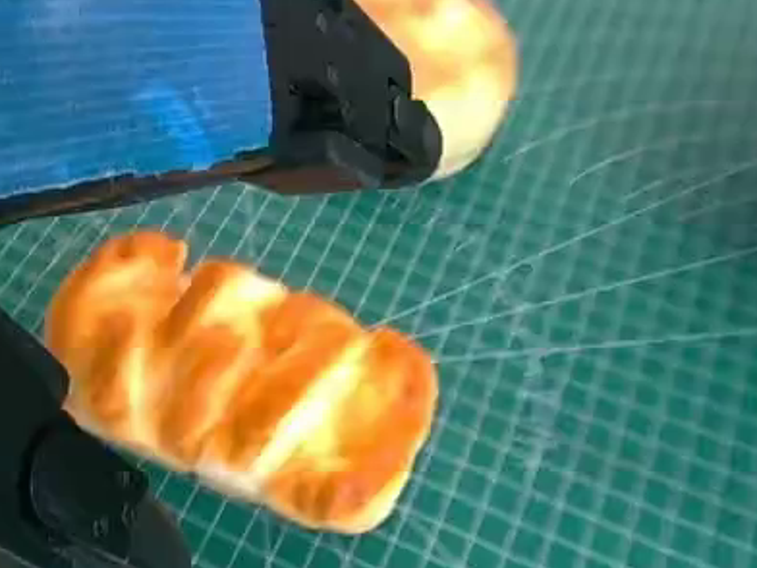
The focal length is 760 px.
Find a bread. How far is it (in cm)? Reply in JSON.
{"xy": [240, 381], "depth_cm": 19.5}
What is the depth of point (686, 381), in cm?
23.2
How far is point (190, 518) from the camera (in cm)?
22.0
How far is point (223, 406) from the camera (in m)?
0.193
